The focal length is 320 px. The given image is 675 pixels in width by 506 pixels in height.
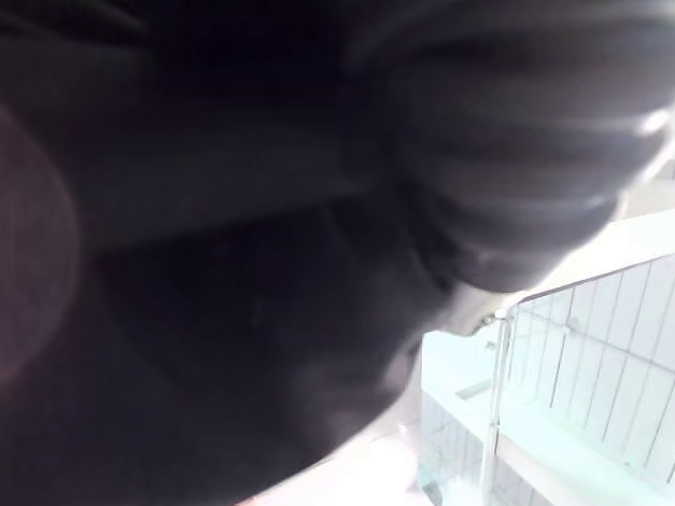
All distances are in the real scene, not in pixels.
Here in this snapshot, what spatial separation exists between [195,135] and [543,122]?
2.50 inches

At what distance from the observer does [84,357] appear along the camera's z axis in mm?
67

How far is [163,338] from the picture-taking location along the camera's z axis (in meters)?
0.071

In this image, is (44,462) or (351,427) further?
(351,427)

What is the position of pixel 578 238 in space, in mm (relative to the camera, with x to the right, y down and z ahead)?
(48, -3, 65)

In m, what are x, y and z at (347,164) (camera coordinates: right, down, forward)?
(0.002, -0.019, 0.071)

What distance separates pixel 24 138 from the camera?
0.065 m

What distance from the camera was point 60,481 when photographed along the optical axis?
0.208ft

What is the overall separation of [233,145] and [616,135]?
0.223ft

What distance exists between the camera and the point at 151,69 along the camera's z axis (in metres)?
0.067

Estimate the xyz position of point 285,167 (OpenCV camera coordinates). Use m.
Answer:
(-0.011, -0.018, 0.070)

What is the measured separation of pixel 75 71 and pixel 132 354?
5.8 cm

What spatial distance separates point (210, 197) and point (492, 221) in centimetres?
5.8

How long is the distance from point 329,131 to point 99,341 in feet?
0.212

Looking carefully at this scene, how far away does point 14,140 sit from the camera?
0.065 metres

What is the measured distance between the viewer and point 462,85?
51 mm

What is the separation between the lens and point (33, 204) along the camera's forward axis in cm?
6.6

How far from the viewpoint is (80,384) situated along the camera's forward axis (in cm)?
6.7
